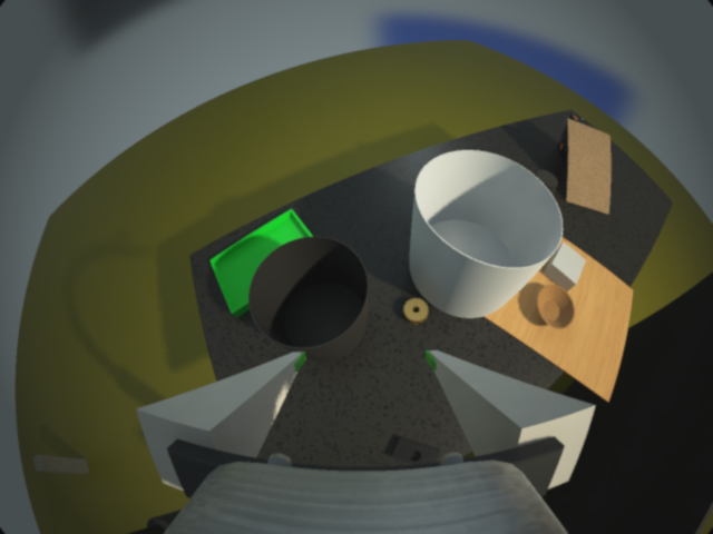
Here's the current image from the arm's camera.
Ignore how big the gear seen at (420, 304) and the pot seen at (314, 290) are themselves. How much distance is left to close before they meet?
Roughly 2.4in
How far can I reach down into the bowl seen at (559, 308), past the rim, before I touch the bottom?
Roughly 0.8in
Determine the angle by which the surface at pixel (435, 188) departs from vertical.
Roughly 1 deg
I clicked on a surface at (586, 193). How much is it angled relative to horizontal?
Roughly 39 deg
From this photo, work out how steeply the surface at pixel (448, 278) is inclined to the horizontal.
Roughly 89 deg
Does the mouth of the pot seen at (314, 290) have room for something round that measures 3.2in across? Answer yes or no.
Yes
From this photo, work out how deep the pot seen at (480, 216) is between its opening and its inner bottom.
Roughly 7.0in
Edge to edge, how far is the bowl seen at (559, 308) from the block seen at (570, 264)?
Roughly 0.8in
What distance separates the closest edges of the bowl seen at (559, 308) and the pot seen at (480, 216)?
Roughly 1.7in
